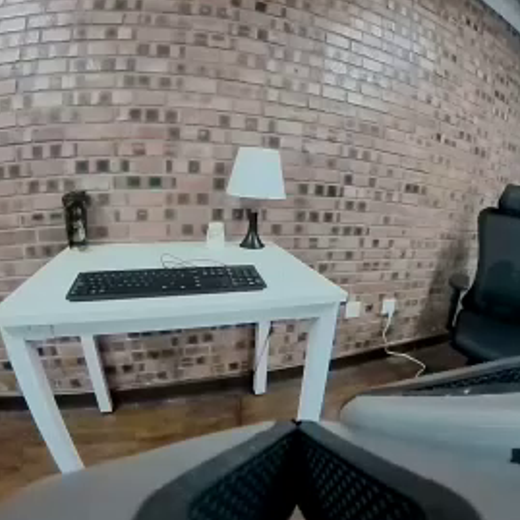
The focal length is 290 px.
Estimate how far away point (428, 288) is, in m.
1.759
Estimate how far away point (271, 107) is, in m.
1.058
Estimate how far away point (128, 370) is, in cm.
117.6
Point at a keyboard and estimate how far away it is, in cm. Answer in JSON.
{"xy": [120, 285], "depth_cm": 58.5}
